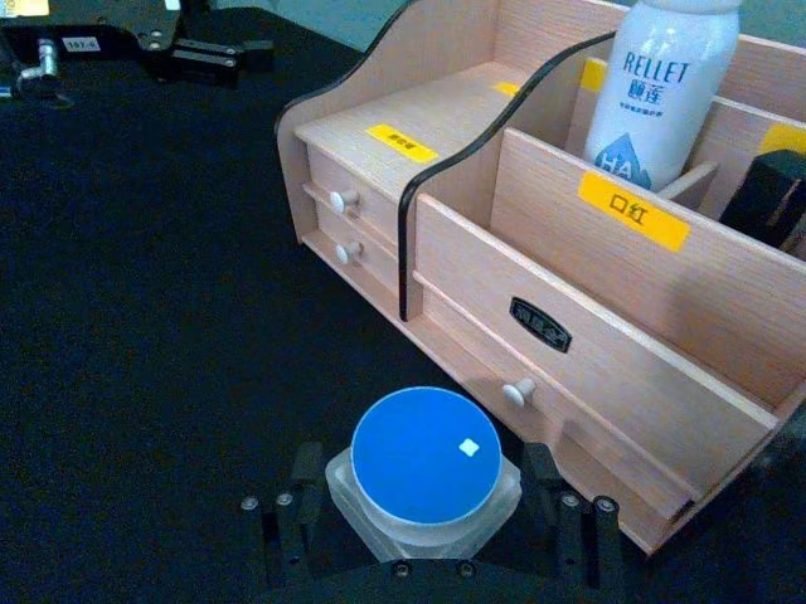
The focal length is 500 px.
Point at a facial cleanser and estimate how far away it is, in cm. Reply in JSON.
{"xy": [661, 88], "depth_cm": 19.0}
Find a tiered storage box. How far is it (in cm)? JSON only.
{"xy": [554, 252], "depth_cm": 25.3}
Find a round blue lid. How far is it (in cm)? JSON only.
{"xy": [427, 459], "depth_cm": 17.4}
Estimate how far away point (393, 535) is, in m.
0.170
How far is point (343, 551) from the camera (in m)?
0.208
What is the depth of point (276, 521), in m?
0.133
